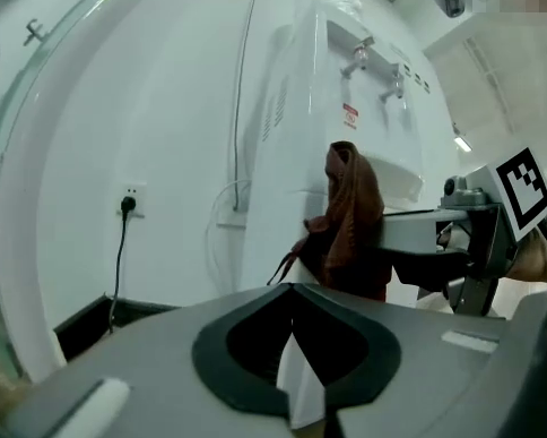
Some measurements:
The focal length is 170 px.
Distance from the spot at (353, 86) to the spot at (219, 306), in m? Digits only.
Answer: 0.372
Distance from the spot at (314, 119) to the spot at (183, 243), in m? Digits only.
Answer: 0.425
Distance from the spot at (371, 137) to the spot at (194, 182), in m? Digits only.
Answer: 0.425
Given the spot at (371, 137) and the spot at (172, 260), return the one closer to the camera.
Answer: spot at (371, 137)
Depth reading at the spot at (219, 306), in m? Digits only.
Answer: 0.084
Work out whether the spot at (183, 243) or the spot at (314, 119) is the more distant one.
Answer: spot at (183, 243)
